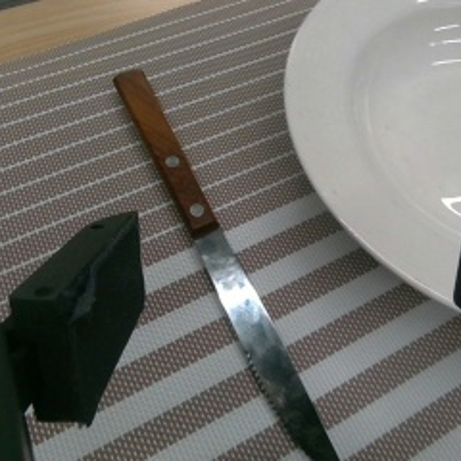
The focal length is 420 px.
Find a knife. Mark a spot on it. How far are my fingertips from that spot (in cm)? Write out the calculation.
Where the fingertips would meet: at (294, 237), depth ≈ 11.2 cm
Knife: at (267, 354), depth ≈ 16.4 cm
Forward = object depth - fingertip depth = 16.4 - 11.2 = 5.2 cm
Right of the fingertips ≈ -0.6 cm
Down from the fingertips ≈ 4.7 cm
Distance = √(forward² + right² + down²) = √(5.2² + (-0.6)² + 4.7²) = 7.0 cm
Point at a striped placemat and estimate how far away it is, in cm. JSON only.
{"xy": [417, 392], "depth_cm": 16.2}
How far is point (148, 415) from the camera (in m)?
0.154
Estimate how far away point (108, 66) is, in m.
0.229
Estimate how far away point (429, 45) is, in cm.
22.4
